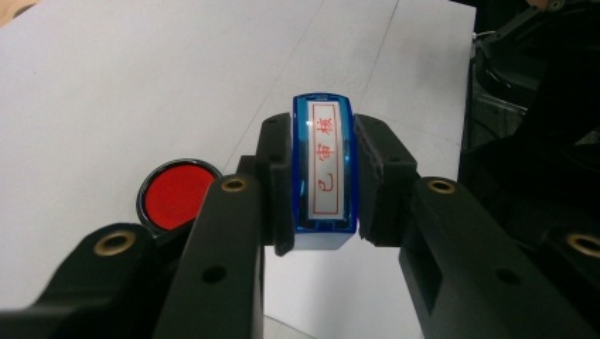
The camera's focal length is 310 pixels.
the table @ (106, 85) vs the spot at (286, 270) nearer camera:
The spot at (286, 270)
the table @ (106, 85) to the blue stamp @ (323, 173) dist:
29.6 cm
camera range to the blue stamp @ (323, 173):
10.4 cm
